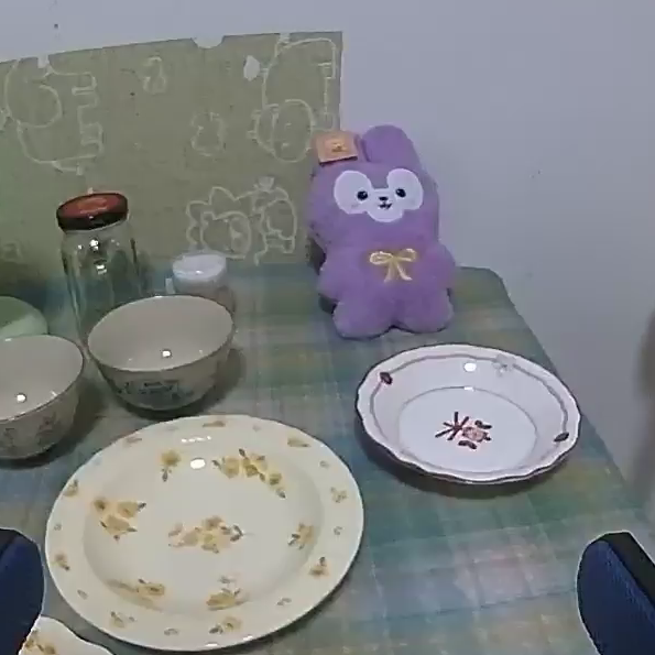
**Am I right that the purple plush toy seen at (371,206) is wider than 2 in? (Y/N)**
Y

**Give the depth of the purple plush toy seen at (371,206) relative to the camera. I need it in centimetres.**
65.1 cm

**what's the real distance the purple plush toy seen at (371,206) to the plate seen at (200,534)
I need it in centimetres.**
36.1 cm

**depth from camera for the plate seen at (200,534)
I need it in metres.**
0.444 m

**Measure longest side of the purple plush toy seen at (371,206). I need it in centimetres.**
18.8 cm

